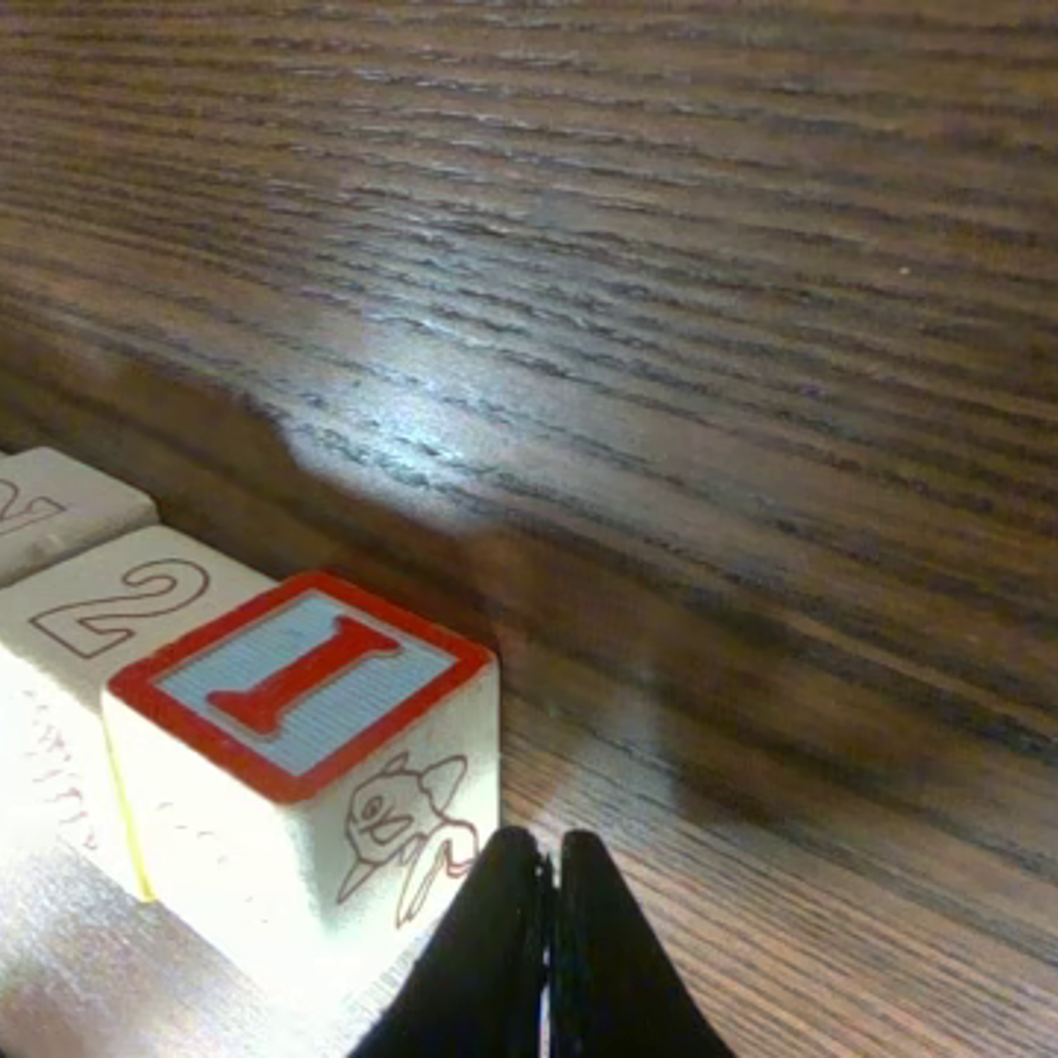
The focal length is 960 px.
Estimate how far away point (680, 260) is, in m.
0.074
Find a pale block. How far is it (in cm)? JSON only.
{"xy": [95, 612], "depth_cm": 11.4}
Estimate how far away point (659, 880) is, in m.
0.103
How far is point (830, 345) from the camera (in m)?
0.070
